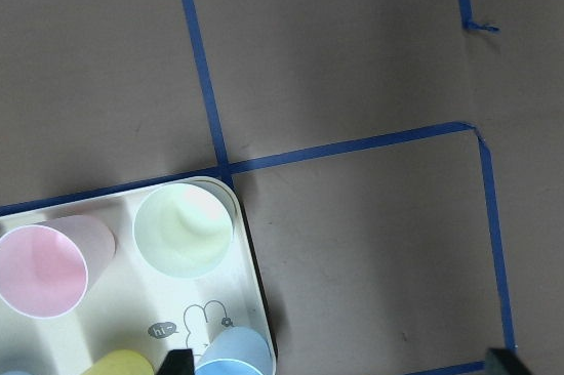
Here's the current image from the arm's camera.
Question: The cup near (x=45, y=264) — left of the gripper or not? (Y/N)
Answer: Y

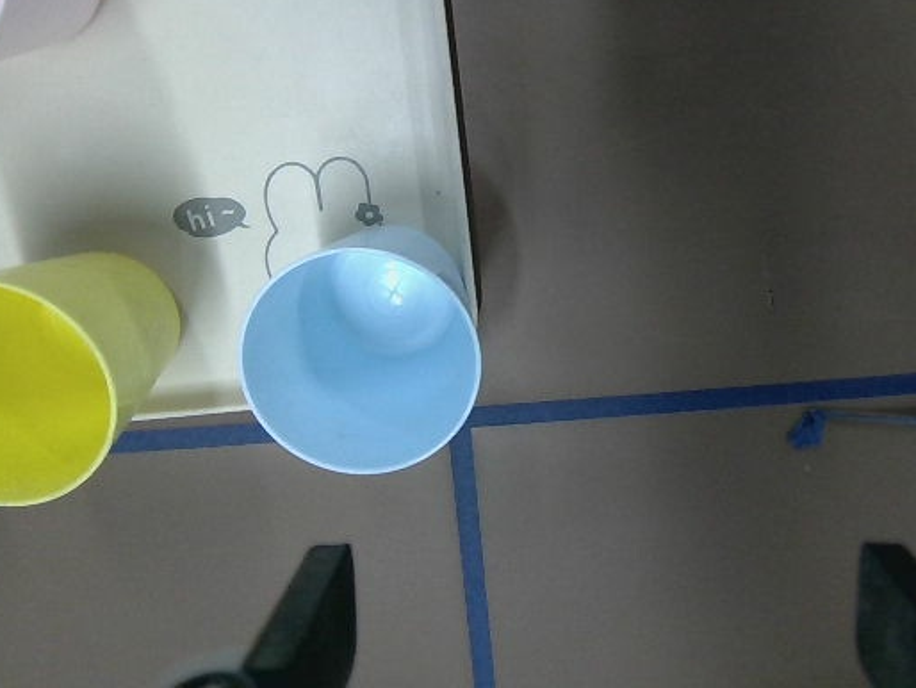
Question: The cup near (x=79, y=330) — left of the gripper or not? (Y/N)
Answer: Y

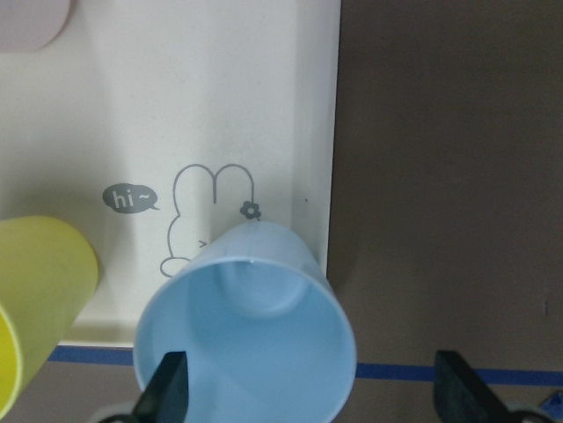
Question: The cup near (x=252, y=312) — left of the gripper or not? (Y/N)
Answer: Y

